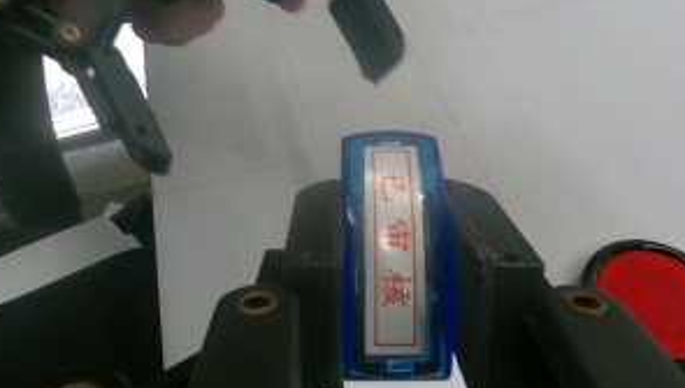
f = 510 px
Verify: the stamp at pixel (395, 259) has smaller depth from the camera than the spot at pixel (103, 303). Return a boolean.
true
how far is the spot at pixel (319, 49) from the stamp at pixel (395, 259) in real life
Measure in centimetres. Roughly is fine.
approx. 32 centimetres
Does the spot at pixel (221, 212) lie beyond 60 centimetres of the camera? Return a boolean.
false
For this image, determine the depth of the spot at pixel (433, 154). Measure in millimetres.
approx. 103 millimetres
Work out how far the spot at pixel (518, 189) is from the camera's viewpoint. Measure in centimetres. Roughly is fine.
approx. 30 centimetres
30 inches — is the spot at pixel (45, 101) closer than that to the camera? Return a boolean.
true
